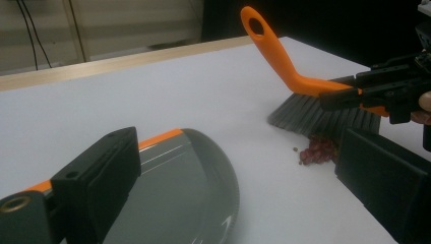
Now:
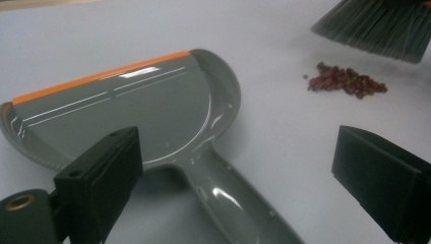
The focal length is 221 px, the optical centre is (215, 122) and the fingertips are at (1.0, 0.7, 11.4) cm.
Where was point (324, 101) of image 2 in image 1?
[317, 173]
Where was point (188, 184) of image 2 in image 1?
out of view
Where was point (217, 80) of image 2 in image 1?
[211, 162]
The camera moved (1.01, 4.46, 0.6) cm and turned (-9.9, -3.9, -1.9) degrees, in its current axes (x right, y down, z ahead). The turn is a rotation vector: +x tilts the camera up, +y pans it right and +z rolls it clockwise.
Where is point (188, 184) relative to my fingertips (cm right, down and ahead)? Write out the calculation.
Match in image 1: out of view, so can't triangulate
Depth by eye ≈ 15.7 cm
Right of the camera = (x - centre x) × depth / focal length = (188 - 215) × 15.7 / 221 = -1.9 cm
Down from the camera = (y - centre y) × depth / focal length = (184 - 122) × 15.7 / 221 = 4.4 cm
From the fingertips = (right, down, depth) - fingertips = (-1.9, 4.4, 15.7) - (1.0, 0.7, 11.4) = (-2.9, 3.7, 4.3) cm
Would closing now pinch that exact spot? no
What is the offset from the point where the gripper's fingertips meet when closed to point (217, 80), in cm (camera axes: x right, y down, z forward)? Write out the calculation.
Match in image 1: (211, 162)
Lens distortion: small
With the camera's turn undone = (211, 162) rotated by (9.9, 3.9, 1.9) degrees = (225, 123)
Shift in y = 123 - 80 = 43 px
Pixels from centre = 123 - 122 = 1 px
Depth = (focal length × move down - pixels from centre × move ahead) / shift = (221 × 4.46 - 1 × 0.6) / 43 = (985.66 - 0.6) / 43 = 985.06 / 43 = 22.9 cm
Right of the camera = (x - centre x) × depth / focal length = (217 - 215) × 22.9 / 221 = 0.2 cm
Down from the camera = (y - centre y) × depth / focal length = (80 - 122) × 22.9 / 221 = -4.4 cm
From the fingertips = (right, down, depth) - fingertips = (0.2, -4.4, 22.9) - (1.0, 0.7, 11.4) = (-0.8, -5.1, 11.5) cm
Would closing now pinch that exact spot? no
